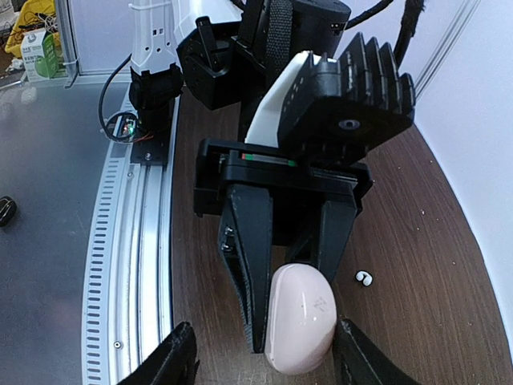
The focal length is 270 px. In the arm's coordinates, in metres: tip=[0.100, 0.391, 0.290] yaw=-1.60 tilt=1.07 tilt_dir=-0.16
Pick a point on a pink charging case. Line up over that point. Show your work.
Pink charging case: at (300, 321)
Spot straight below the gripper: (255, 341)
Gap right in the picture ≈ 0.014 m
Gap up in the picture ≈ 0.005 m
Picture right, in the arm's axes = (cos(yaw), sin(yaw)) = (cos(-1.60), sin(-1.60)) = (-0.029, -1.000)
Picture up, in the arm's axes = (-sin(yaw), cos(yaw)) = (1.000, -0.029)
Move = gap right · picture right + gap up · picture up = 0.014 · (-0.029, -1.000) + 0.005 · (1.000, -0.029) = (0.005, -0.014) m
Target = tip + move = (0.100, 0.391) + (0.005, -0.014) = (0.105, 0.377) m
Length of the move = √(0.005² + (-0.014)²) = 0.015 m
Lined up to begin with (within 0.02 m)? 0.015 < 0.02, so yes
